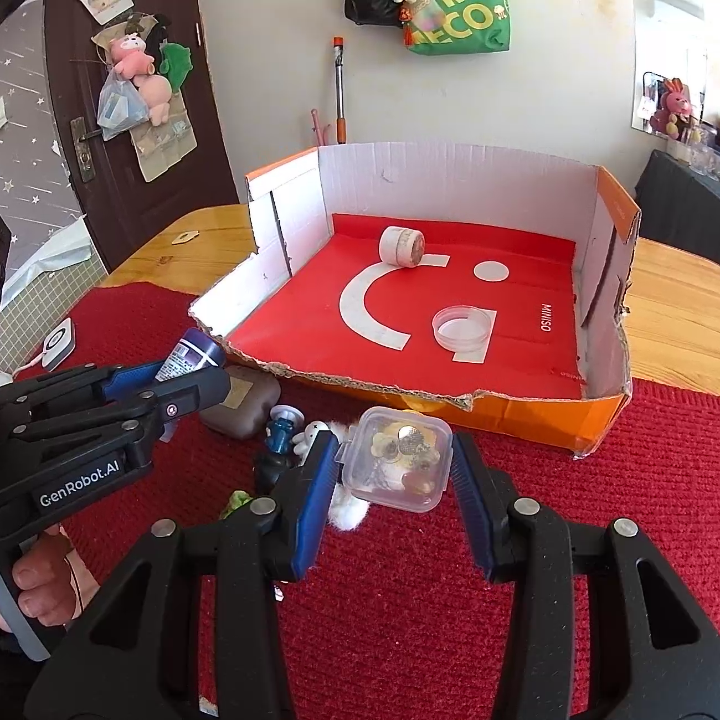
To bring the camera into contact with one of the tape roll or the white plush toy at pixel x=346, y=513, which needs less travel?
The white plush toy
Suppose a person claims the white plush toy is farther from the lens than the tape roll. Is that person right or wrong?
Wrong
